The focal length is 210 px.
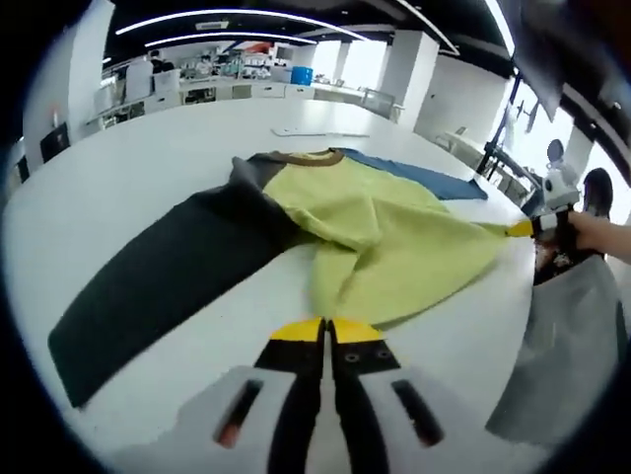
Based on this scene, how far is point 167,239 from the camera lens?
16.6 cm

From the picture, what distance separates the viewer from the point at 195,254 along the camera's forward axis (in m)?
0.163

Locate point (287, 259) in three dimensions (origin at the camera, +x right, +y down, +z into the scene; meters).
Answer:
(-0.034, 0.025, 0.187)

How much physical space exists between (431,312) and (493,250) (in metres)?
0.175

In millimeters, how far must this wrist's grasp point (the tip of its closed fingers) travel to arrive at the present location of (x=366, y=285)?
58

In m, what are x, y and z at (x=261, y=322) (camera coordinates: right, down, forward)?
(-0.046, 0.067, 0.138)

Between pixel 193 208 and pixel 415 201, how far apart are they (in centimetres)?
31.4

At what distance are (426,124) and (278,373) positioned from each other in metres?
5.676

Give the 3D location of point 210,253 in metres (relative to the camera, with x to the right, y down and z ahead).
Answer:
(-0.104, 0.020, 0.168)

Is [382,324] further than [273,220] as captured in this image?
No

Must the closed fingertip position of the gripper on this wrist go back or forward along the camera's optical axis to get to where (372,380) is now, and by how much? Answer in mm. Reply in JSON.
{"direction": "back", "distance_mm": 67}

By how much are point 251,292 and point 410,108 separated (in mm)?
4937

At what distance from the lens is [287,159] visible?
32.1 centimetres

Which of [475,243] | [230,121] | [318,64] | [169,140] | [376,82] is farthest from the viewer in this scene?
[318,64]

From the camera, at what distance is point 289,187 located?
0.885 feet

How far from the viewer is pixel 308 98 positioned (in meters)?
2.206

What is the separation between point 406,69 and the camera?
3.136 meters

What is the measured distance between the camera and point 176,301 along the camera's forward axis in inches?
5.02

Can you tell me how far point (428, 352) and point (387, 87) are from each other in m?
5.039

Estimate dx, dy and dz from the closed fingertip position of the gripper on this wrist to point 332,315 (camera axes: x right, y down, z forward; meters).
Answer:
(0.008, 0.008, 0.013)

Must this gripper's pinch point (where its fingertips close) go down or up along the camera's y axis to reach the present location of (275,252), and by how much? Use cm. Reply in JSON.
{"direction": "up", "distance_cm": 3.1}

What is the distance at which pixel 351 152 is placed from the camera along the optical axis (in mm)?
400

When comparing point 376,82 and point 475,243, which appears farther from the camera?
point 376,82

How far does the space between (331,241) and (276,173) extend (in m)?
0.153

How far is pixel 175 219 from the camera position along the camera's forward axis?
187mm

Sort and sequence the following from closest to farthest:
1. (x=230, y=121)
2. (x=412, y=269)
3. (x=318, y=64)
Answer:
(x=412, y=269)
(x=230, y=121)
(x=318, y=64)
